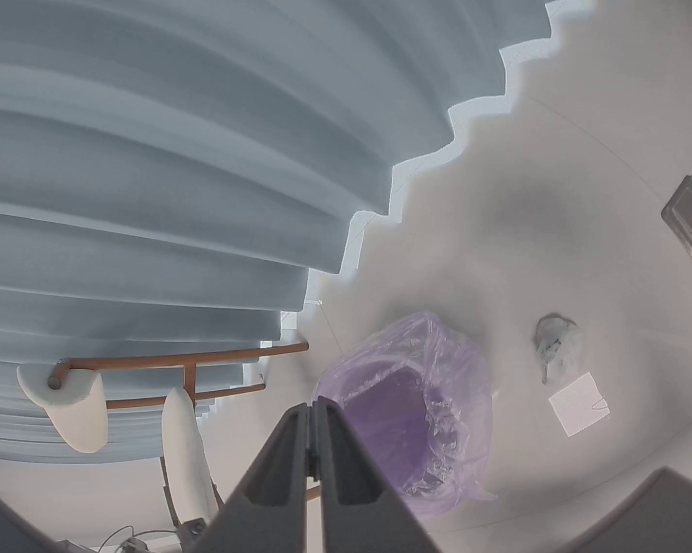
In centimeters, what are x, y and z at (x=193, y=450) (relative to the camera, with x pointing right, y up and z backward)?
(-31.4, -37.4, -41.2)

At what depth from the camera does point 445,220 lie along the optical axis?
56.3 cm

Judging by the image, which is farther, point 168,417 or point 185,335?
point 185,335

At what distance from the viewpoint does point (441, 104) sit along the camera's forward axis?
460 mm

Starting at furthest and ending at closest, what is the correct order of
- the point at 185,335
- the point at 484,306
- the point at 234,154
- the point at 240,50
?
1. the point at 185,335
2. the point at 484,306
3. the point at 234,154
4. the point at 240,50

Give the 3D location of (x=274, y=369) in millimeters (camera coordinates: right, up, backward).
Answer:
(-276, -366, -933)

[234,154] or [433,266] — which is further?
[433,266]

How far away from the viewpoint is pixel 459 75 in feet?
1.32

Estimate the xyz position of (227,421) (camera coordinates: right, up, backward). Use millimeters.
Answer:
(-626, -791, -1167)

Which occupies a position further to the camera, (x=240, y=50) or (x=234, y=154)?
(x=234, y=154)

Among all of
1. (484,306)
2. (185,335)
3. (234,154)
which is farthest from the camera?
(185,335)

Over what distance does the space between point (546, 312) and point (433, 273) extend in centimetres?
25.1

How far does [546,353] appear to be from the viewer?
1.067 feet

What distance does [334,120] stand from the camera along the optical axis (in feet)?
1.40

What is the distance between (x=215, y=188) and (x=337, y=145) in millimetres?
247

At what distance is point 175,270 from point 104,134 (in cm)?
31.4

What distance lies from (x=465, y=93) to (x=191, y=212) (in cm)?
62.3

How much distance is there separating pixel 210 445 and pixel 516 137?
6.796 feet

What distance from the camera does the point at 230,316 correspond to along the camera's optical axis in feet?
2.32

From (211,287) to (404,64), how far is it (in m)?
0.60

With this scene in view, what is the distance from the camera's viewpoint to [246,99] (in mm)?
308

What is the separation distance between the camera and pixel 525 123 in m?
0.43

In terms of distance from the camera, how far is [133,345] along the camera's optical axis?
55.3cm
